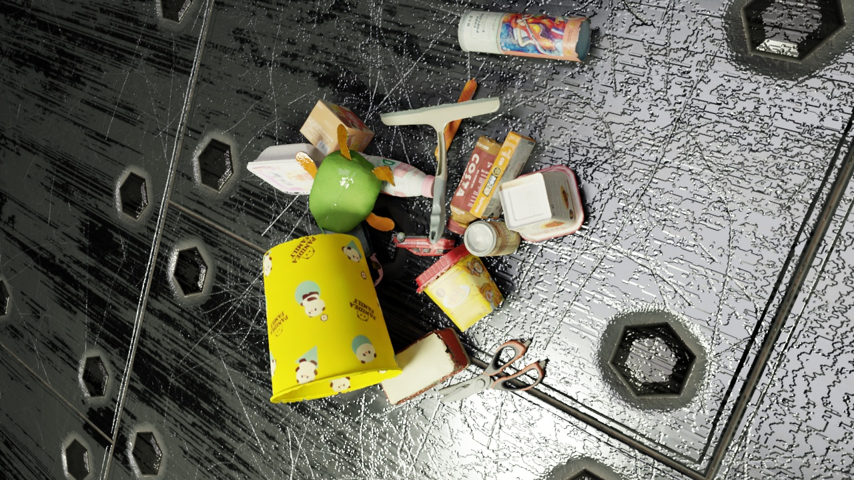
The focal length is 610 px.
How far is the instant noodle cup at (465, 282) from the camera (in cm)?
107.7
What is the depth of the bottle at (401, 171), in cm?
117.2
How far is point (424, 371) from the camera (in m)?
1.097
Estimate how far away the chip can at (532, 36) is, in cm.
102.6
